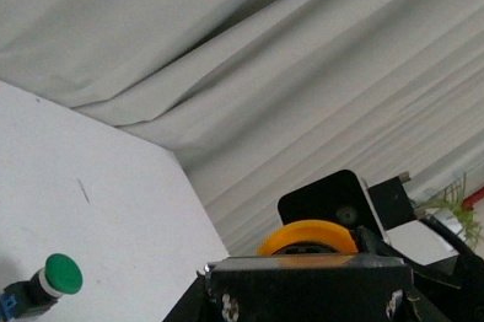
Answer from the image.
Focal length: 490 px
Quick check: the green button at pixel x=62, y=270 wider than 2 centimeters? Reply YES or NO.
YES.
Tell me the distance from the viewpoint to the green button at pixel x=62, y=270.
~16.1 inches.
